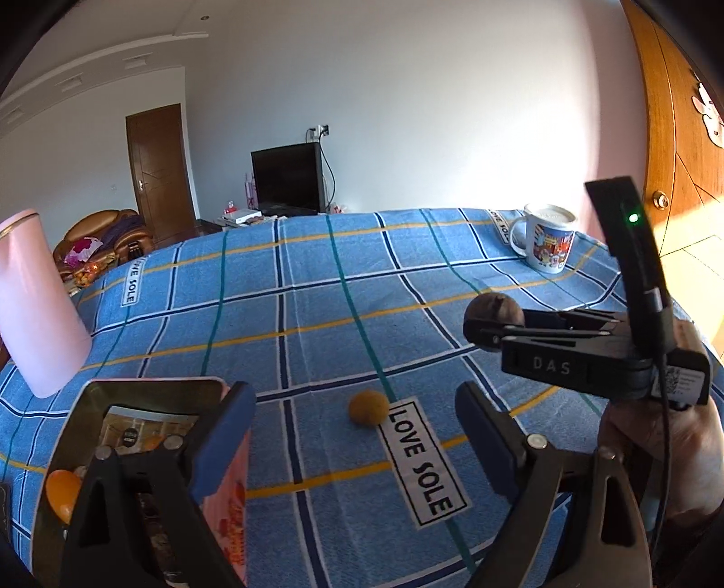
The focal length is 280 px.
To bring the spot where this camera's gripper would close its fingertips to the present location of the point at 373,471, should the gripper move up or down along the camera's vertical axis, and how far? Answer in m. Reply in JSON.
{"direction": "down", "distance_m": 0.065}

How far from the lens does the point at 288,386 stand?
210 millimetres

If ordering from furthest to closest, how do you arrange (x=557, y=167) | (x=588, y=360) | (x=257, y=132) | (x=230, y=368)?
(x=257, y=132) > (x=557, y=167) > (x=230, y=368) > (x=588, y=360)

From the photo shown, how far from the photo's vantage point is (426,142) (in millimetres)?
1092

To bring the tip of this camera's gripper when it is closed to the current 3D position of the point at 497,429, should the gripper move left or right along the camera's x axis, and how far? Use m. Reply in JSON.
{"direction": "right", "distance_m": 0.046}

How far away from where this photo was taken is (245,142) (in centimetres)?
206.1

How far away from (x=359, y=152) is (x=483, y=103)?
0.748 m

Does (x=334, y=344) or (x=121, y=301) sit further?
(x=121, y=301)

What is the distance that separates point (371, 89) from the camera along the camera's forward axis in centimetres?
110.4

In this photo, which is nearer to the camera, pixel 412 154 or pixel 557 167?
pixel 557 167

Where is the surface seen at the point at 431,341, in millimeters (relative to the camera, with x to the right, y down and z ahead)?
(72, 30, 252)

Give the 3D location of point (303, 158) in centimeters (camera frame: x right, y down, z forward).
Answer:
(-29.8, -88.8, 143.2)

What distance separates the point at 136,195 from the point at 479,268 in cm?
438.5

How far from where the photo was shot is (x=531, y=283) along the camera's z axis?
1.113ft

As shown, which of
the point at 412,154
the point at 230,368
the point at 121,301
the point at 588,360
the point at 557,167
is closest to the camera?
the point at 588,360

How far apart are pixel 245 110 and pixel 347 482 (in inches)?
107.32

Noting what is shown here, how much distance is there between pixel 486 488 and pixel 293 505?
0.117 m

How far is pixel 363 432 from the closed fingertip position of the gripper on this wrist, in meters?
0.066

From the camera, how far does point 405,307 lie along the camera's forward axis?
11.79 inches

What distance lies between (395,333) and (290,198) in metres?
1.682

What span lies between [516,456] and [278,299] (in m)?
0.296

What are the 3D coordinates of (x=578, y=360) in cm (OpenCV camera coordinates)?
(9.8, 2.2, 9.0)

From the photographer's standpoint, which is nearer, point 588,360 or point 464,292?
point 588,360

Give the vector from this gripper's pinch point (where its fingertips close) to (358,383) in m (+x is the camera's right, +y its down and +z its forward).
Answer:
(0.003, 0.023, 0.082)

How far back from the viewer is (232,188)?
101.82 inches

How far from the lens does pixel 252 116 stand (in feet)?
6.010

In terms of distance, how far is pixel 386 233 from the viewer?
393mm
